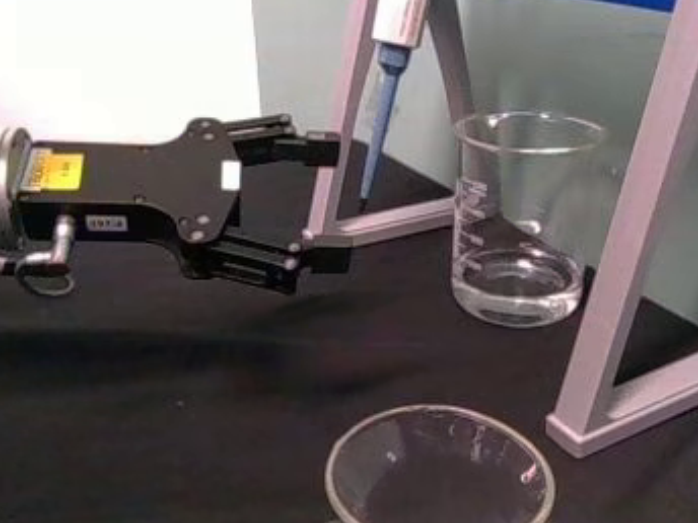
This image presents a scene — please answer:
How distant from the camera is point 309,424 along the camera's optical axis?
407 millimetres

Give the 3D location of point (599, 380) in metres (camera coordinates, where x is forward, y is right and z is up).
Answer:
(0.364, 0.117, -0.055)

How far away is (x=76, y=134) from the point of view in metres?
1.00

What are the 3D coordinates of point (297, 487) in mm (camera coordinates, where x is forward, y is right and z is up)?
(365, -23, -104)

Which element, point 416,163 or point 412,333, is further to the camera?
point 416,163

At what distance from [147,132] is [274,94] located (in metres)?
0.17

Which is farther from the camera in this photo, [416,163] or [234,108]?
[234,108]

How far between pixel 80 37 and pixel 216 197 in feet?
2.24

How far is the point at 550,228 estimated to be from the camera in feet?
1.55

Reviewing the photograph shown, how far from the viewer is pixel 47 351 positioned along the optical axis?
0.48 m

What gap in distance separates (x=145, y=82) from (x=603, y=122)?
2.116 feet

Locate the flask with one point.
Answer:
[437, 509]

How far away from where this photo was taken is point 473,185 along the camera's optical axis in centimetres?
47.2

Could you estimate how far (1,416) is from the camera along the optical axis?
1.385ft

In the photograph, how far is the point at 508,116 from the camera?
52.2 centimetres

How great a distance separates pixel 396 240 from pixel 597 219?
0.15 metres

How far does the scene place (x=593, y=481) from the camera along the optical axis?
361mm

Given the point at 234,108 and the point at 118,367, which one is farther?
the point at 234,108
